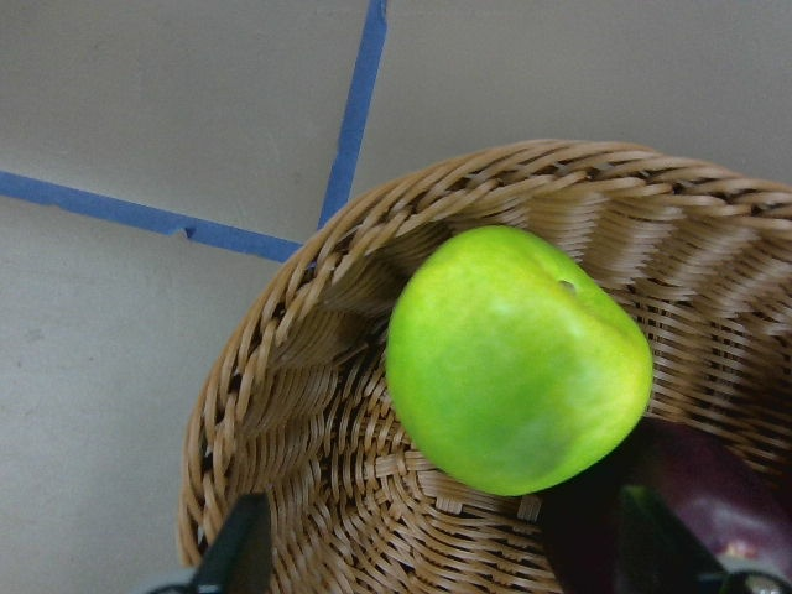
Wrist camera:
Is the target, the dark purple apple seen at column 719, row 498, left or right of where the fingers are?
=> From what I can see, right.
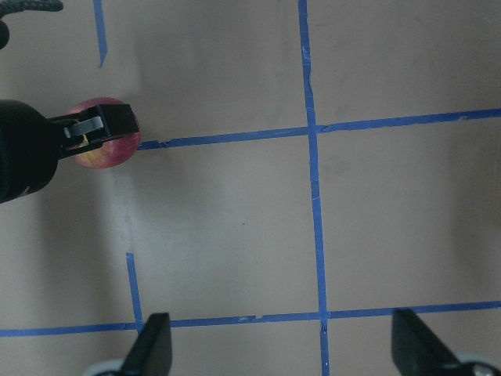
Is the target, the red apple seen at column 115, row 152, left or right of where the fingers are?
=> From what I can see, left.
